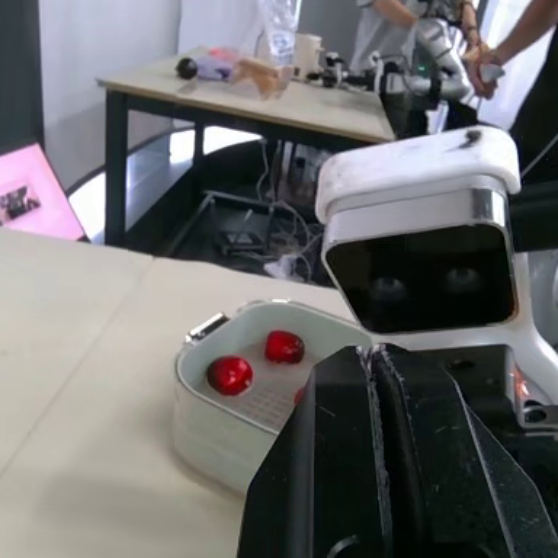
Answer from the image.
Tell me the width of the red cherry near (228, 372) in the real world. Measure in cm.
3.0
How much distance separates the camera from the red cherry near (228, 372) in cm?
39.8
